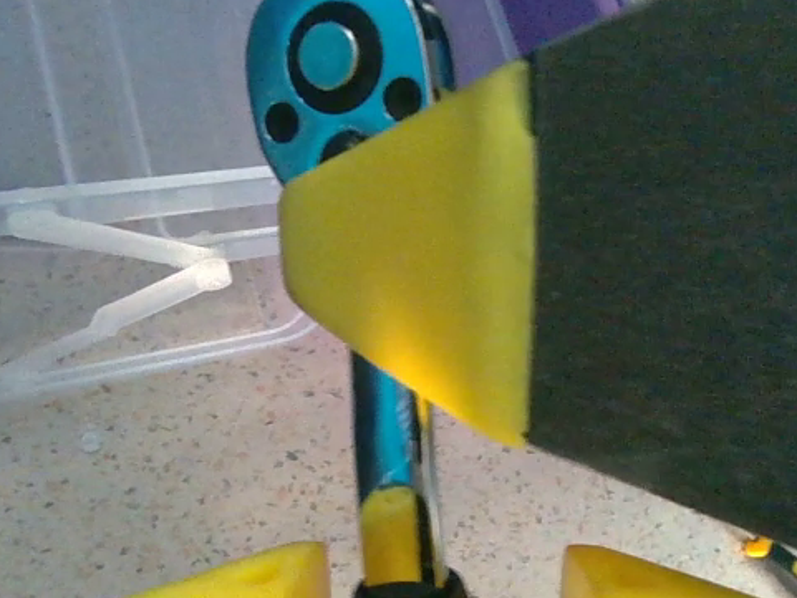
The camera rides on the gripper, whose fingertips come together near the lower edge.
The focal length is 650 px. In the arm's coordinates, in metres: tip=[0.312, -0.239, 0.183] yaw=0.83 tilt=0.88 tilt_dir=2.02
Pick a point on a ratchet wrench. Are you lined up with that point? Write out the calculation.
Ratchet wrench: at (388, 441)
Spot straight below the gripper: (444, 578)
Gap right in the picture ≈ -0.011 m
Gap up in the picture ≈ 0.018 m
Picture right, in the arm's axes = (cos(yaw), sin(yaw)) = (cos(0.83), sin(0.83)) = (0.675, 0.738)
Picture up, in the arm's axes = (-sin(yaw), cos(yaw)) = (-0.738, 0.675)
Move = gap right · picture right + gap up · picture up = -0.011 · (0.675, 0.738) + 0.018 · (-0.738, 0.675) = (-0.021, 0.004) m
Target = tip + move = (0.312, -0.239) + (-0.021, 0.004) = (0.291, -0.235) m
Distance to move = √((-0.021)² + 0.004²) = 0.021 m
Lined up (within 0.02 m)? 0.021 ≥ 0.02, so no
